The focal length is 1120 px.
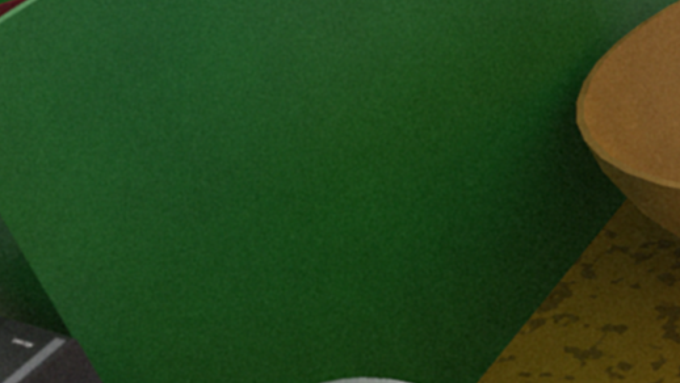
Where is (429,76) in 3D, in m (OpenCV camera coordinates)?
(0.033, -0.042, 0.418)

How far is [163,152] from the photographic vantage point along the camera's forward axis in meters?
0.330

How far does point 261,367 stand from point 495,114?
149mm

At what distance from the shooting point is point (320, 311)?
382 mm

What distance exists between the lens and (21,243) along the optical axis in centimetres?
29.7

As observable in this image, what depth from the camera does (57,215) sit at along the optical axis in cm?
30.5

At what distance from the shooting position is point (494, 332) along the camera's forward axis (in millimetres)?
456

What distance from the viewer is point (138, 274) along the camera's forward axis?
0.326 meters

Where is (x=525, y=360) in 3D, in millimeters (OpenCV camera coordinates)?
(74, 67, 451)

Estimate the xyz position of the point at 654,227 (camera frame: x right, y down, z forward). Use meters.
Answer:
(0.136, 0.016, 0.497)

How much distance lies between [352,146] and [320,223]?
0.099 feet

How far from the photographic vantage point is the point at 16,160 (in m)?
0.295

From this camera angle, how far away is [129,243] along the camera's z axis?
1.059 ft

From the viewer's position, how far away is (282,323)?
1.212 feet

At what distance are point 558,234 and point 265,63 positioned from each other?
182 millimetres
